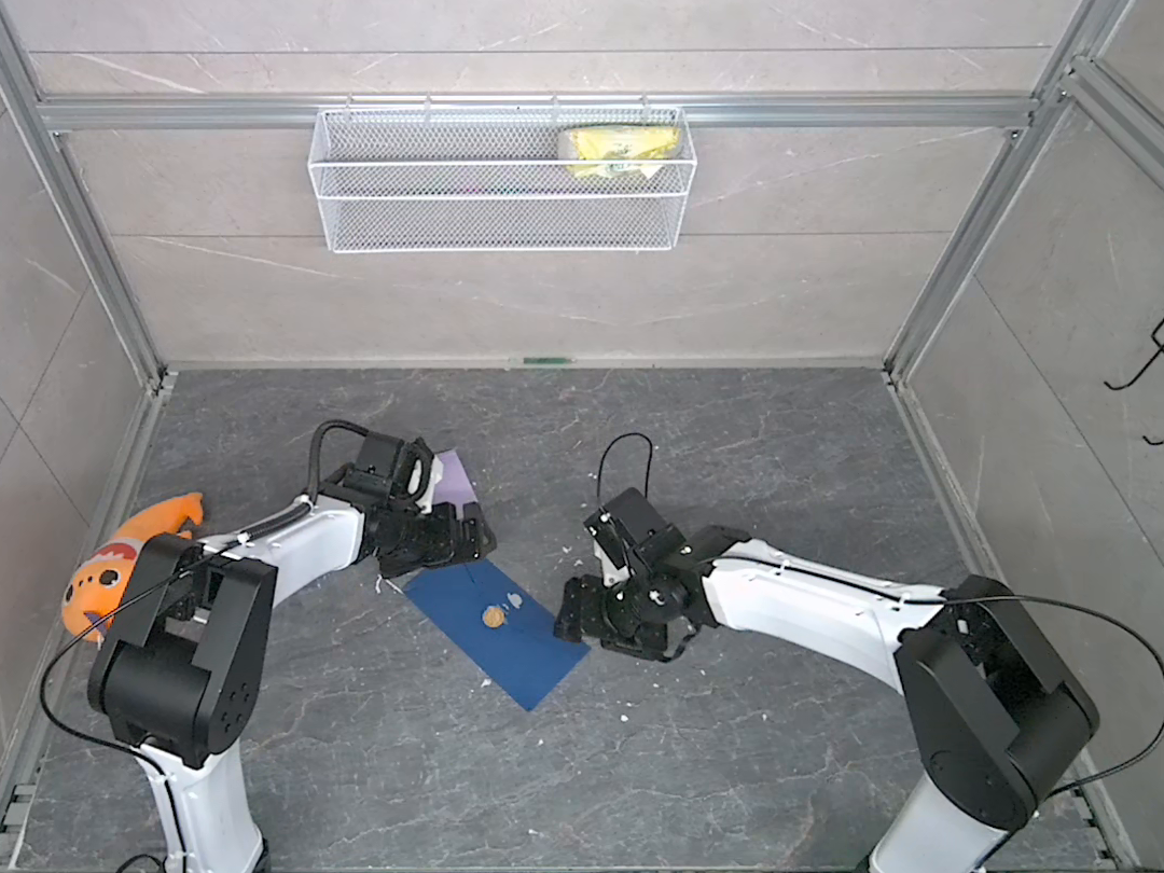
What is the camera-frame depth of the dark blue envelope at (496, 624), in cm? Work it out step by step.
True size ≈ 12.1 cm
Edges: (462, 658), (531, 589)
Size in the image = √((531 − 462)² + (658 − 589)²) = 98 px
Focal length ≈ 790 px
Distance from the camera = focal length × true size ÷ size in the image = 790 × 12.1 ÷ 98 = 97.5 cm
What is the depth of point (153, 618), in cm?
51.7
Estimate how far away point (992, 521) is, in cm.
109.9
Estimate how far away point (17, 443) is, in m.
0.931
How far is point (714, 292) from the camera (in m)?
1.172
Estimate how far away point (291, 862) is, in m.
0.792
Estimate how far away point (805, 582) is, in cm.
58.2
